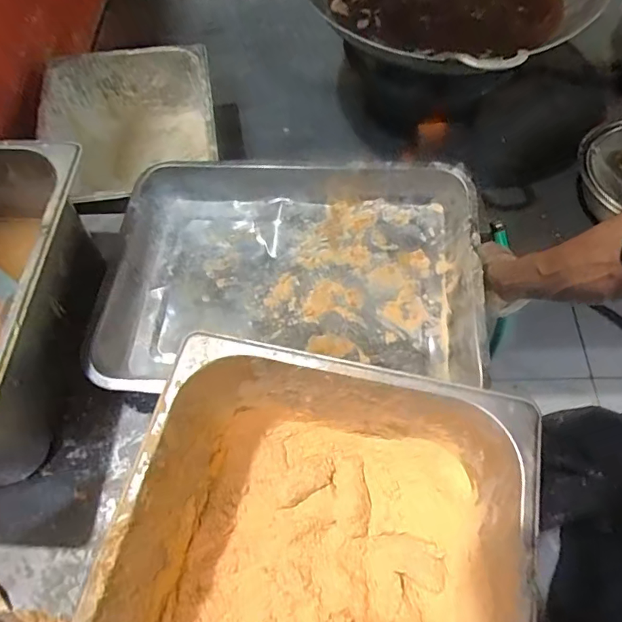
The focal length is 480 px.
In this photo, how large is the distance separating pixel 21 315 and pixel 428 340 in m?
0.373

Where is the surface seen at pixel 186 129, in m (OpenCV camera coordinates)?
(-0.240, -0.351, 0.942)

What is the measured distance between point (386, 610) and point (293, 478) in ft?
0.416

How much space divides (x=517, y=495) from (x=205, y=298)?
0.364m

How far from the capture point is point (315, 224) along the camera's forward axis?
576mm

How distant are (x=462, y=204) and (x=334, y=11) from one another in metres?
0.422

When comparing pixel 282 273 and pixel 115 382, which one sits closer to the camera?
pixel 115 382

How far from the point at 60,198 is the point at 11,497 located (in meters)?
0.285

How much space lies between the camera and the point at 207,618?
39.1 centimetres

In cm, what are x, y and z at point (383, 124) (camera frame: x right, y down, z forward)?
(14.8, -37.9, 98.0)

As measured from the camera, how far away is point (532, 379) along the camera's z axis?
1.321m

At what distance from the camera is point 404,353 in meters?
0.504

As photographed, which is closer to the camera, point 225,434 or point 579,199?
point 225,434

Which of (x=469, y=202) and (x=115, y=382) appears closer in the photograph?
(x=115, y=382)

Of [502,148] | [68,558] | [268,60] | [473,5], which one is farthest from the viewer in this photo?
[268,60]

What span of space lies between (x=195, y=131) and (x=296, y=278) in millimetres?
546

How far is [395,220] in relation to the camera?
56.7 cm

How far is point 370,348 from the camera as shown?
51.0 centimetres

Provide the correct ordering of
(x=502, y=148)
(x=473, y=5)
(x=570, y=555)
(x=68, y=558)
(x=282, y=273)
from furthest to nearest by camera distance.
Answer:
(x=502, y=148)
(x=473, y=5)
(x=282, y=273)
(x=68, y=558)
(x=570, y=555)

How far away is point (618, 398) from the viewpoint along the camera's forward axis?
4.130ft

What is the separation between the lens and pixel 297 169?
555 millimetres

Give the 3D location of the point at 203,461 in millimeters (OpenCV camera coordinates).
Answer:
(-93, 130, 417)

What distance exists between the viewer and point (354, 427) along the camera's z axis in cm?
44.5
